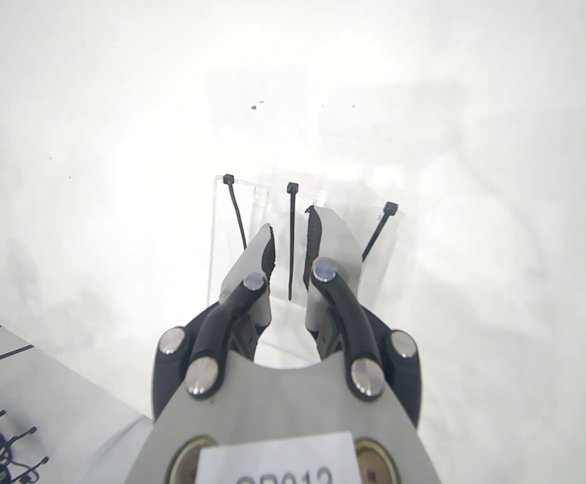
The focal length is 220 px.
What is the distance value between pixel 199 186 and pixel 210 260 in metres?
0.059

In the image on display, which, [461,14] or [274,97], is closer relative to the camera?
[461,14]

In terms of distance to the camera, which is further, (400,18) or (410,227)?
(410,227)

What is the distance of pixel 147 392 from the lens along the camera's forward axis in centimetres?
27.3

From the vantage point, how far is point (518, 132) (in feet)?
0.299

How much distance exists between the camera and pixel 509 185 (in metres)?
0.101

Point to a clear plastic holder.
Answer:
[220,254]

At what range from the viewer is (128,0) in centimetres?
12.7

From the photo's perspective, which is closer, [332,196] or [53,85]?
[332,196]

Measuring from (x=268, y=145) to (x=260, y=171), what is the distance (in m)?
0.017

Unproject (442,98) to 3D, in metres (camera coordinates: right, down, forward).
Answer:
(0.072, -0.069, 0.093)

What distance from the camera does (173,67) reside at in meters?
0.132

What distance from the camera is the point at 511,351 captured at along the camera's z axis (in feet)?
0.428

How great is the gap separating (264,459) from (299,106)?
13.9 centimetres

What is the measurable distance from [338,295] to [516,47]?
127mm

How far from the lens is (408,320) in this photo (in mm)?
144

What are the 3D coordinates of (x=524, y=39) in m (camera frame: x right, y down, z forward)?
(0.096, -0.084, 0.076)

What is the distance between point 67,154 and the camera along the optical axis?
192 millimetres
